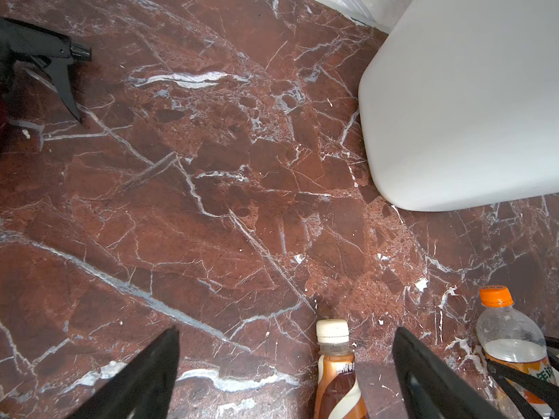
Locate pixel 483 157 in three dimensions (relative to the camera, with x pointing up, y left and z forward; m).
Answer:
(0.037, -0.157, 0.177)

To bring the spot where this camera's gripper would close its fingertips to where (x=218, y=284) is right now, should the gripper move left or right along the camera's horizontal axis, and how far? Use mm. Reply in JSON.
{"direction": "left", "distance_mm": 62}

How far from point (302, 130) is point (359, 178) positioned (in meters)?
0.096

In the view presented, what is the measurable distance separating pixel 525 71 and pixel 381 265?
0.695 feet

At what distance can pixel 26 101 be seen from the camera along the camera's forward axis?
0.224m

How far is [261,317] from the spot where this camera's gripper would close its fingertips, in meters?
0.158

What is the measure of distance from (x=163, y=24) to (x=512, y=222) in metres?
0.571

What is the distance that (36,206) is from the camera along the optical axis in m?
0.210

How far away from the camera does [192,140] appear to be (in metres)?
0.259

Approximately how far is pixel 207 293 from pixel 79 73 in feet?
0.797

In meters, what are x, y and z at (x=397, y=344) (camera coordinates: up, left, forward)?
(-0.049, -0.046, 0.090)

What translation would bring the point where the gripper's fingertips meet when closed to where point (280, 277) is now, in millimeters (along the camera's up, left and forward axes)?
(-18, 1, 161)

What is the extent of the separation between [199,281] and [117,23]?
0.912ft

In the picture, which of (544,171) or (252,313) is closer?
(544,171)

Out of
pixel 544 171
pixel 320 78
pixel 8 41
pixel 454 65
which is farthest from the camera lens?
pixel 320 78

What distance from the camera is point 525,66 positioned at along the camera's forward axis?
0.139 metres

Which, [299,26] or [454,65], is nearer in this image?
[454,65]

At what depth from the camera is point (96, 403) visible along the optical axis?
0.062m

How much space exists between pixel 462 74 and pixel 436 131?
4.2 cm

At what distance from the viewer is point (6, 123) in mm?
215

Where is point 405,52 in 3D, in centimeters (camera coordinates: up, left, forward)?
(14.9, -12.8, 23.4)

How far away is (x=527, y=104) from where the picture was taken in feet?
0.462

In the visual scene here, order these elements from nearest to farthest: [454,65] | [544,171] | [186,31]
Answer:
[544,171], [454,65], [186,31]

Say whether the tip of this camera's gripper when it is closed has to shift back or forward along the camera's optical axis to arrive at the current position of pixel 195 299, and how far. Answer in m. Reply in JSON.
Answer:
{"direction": "forward", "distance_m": 0.135}

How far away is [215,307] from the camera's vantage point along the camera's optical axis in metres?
0.232

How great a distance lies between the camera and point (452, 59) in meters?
0.184

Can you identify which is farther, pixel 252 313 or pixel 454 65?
pixel 252 313
